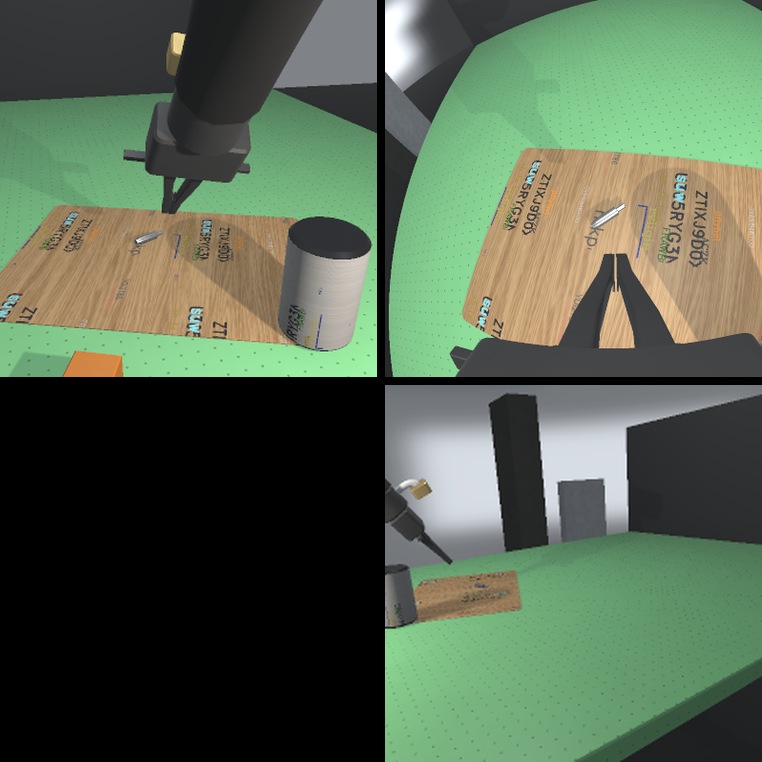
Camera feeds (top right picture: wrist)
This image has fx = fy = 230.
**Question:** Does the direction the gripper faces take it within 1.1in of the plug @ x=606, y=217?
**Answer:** Yes.

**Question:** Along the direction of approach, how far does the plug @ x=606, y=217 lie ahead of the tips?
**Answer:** 96mm.

